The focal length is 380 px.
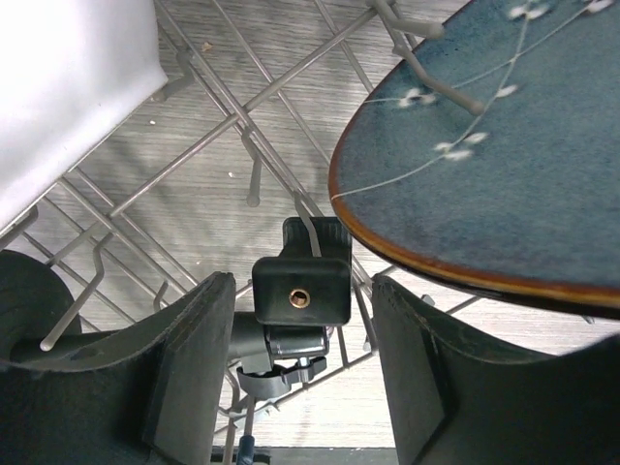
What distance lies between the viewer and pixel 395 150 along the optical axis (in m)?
0.129

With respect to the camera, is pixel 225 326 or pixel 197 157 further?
pixel 197 157

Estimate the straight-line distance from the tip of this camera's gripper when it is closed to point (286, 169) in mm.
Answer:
109

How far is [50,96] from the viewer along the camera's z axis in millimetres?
72

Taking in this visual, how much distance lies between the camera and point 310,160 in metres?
0.248

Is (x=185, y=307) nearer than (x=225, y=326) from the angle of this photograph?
Yes

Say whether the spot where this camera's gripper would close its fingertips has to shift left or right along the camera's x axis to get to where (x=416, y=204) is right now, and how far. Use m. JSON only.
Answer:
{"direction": "right", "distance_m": 0.031}

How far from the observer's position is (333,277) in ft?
0.438

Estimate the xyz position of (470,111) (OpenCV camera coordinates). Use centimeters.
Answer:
(5.6, -4.3, 13.3)

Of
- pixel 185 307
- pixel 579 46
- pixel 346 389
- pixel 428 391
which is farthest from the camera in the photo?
pixel 346 389

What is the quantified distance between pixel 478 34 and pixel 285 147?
0.406ft

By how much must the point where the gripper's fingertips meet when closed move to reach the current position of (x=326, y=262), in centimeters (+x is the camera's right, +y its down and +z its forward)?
(0.9, -0.8, -1.4)

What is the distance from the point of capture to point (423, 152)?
4.93 inches

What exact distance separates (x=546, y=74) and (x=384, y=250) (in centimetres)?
9.7

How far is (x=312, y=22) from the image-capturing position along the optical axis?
210mm

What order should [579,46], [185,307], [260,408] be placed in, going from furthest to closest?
[260,408], [579,46], [185,307]

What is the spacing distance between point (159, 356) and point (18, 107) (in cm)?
5.3

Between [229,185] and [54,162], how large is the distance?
0.583ft

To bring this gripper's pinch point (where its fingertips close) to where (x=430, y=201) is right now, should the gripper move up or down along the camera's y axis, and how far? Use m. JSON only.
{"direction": "up", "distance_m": 0.027}

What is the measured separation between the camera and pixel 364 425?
1.237ft

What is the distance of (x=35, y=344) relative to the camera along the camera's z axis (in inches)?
7.43

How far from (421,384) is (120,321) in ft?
0.914

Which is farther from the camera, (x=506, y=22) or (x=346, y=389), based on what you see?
(x=346, y=389)

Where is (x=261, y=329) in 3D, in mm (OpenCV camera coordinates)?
(-23, 44, 175)

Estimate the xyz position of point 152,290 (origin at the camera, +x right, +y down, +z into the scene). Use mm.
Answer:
(-114, 40, 273)

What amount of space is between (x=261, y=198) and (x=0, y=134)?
0.633 ft

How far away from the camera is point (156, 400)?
2.86 inches
